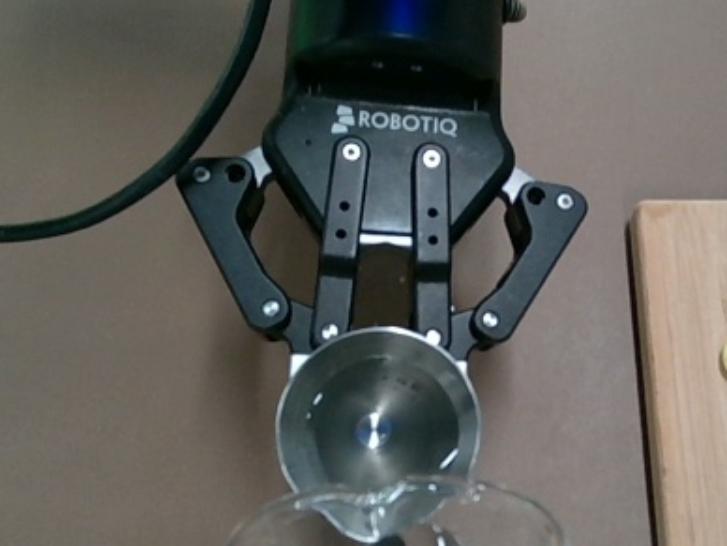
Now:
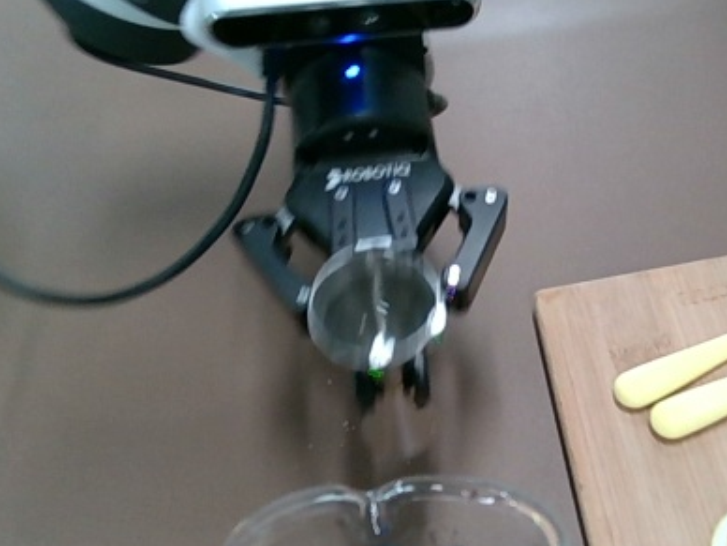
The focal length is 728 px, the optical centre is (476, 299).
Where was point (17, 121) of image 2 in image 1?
out of view
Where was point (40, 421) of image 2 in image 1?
out of view
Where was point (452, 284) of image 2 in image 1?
moved
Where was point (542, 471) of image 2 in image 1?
[611, 434]
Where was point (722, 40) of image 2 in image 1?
out of view
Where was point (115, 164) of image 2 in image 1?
out of view
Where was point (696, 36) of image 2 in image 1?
out of view
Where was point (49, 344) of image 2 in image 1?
out of view
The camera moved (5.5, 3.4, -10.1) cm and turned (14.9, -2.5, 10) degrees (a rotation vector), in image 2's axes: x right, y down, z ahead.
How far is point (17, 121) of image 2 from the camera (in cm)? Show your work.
Same point in image 1: out of view, so can't triangulate
Depth ≈ 63.7 cm
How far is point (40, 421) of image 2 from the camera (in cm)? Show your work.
Same point in image 1: out of view, so can't triangulate
Depth ≈ 45.4 cm
